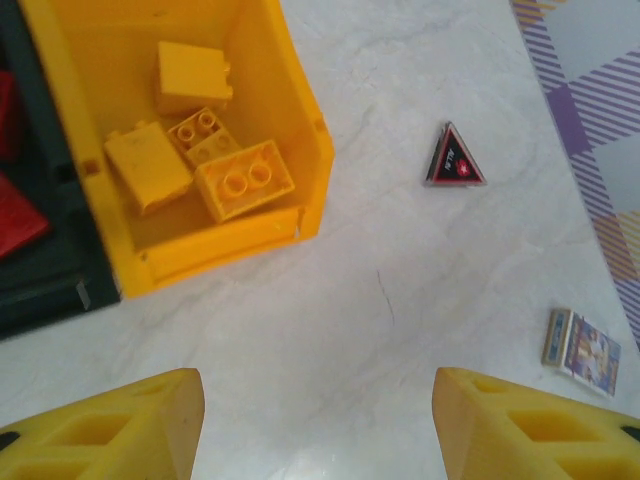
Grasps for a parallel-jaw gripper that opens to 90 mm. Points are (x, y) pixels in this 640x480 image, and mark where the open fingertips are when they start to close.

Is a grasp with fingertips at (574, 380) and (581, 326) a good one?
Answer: No

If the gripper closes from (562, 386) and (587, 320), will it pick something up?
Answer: Yes

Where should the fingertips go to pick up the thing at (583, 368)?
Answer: [[556, 386], [566, 302]]

